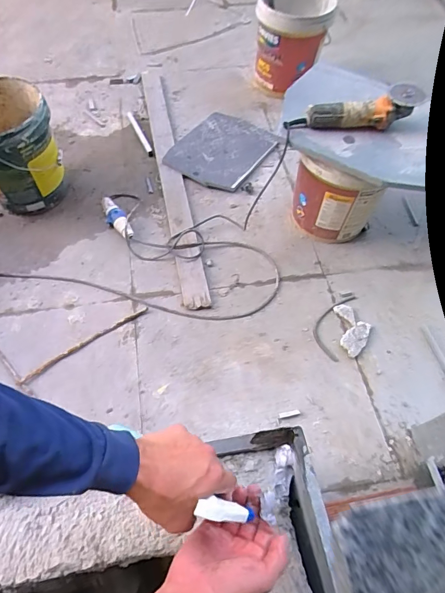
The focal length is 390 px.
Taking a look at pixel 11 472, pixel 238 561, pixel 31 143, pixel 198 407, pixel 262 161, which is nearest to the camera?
pixel 11 472

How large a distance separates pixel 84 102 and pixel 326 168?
4.065 ft

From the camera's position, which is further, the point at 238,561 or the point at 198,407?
the point at 198,407

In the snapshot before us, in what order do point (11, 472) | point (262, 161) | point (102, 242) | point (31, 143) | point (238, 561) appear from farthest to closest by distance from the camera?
point (262, 161), point (102, 242), point (31, 143), point (238, 561), point (11, 472)

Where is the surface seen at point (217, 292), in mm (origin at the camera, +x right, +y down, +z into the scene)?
(-18, -14, 1245)

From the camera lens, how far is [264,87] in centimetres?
173.0

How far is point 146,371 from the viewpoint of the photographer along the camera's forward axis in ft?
3.551

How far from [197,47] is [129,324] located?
152.8 cm

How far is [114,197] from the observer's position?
1454 mm

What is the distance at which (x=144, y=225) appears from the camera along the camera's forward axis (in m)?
1.384

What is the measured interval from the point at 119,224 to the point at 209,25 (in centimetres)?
136.6

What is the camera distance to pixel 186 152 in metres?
1.518

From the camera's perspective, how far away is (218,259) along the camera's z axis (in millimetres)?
1311

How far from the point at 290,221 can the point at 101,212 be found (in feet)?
2.191

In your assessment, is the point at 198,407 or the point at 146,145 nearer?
the point at 198,407

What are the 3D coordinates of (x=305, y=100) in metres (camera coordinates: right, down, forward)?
(0.255, -0.604, 1.241)

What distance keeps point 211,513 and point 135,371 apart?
28.68 inches

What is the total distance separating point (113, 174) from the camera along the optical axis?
1.525 metres

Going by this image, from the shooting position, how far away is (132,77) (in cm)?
179.6

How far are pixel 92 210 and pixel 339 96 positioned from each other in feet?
2.968

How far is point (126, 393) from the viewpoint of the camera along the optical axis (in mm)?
1040

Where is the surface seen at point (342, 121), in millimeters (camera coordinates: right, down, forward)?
(318, -465, 1071)

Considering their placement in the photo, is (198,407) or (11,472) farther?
(198,407)
